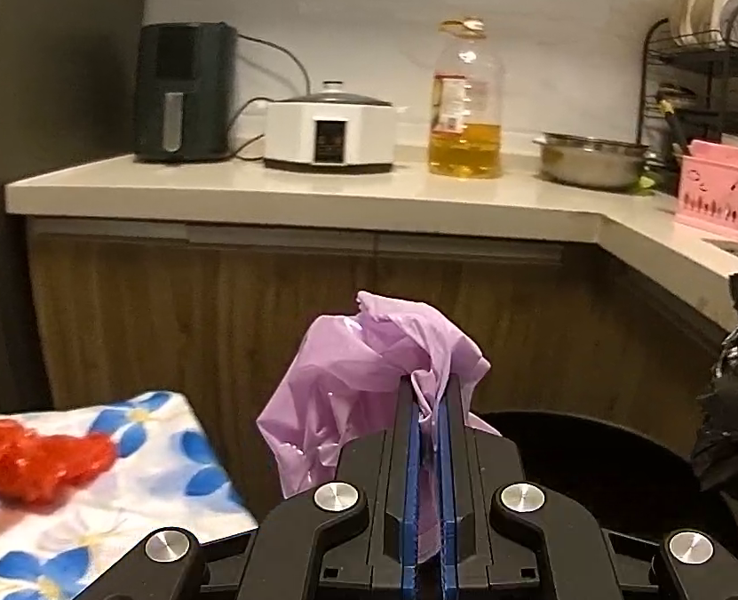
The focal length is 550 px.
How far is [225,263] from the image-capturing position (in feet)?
2.69

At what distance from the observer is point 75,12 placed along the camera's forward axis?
2.828ft

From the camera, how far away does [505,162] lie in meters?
1.31

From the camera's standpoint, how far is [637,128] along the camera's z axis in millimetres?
1274

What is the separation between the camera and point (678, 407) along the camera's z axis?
55.8 centimetres

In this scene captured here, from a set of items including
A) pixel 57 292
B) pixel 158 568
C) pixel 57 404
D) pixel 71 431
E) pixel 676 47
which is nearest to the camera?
pixel 158 568

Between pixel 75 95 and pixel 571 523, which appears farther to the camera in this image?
pixel 75 95

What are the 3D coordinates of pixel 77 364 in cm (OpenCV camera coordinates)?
(-53.8, 12.6, 89.0)

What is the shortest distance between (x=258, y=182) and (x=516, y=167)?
73.7 centimetres

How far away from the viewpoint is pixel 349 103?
98.0cm

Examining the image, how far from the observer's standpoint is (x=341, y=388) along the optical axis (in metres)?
0.13

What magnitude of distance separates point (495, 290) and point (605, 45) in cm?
84.9

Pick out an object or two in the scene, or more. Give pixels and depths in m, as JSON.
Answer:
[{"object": "cooker", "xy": [332, 131], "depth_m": 0.976}, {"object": "kitchen counter", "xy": [346, 201], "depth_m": 0.776}, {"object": "crumpled purple plastic bag", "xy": [346, 388], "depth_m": 0.128}, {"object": "air fryer", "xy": [183, 90], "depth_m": 1.013}, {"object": "oil bottle", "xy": [464, 104], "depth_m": 1.047}, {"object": "floral cloth", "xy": [99, 548], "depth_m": 0.320}]

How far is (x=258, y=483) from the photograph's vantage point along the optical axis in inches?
37.76

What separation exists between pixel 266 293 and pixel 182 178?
248mm

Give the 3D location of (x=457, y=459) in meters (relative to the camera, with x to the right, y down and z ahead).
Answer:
(0.015, 0.027, 0.089)

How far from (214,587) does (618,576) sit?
0.06 m

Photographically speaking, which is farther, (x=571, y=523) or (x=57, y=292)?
(x=57, y=292)
